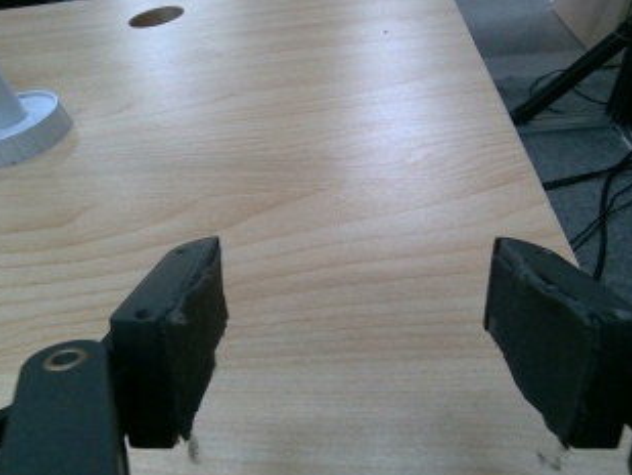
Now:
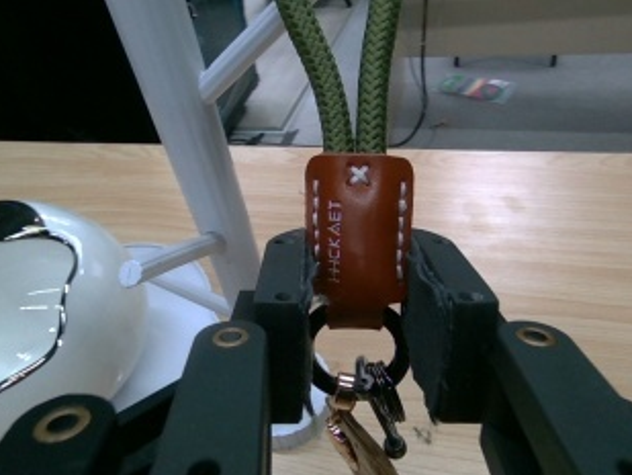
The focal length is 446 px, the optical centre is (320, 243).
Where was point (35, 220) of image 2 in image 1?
out of view
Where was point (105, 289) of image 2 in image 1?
out of view
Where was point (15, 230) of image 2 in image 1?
out of view
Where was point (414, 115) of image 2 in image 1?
hidden
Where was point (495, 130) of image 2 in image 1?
hidden
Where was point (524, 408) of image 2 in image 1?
on the gripper
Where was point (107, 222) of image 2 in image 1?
out of view
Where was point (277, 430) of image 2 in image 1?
out of view
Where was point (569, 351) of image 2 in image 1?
on the gripper
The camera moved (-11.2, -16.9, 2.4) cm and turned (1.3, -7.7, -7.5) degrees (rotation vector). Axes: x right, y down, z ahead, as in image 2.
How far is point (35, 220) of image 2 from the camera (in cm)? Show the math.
In image 1: out of view, so can't triangulate
Estimated depth ≈ 22.0 cm
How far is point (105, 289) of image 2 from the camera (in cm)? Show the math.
In image 1: out of view, so can't triangulate
Estimated depth ≈ 21.8 cm
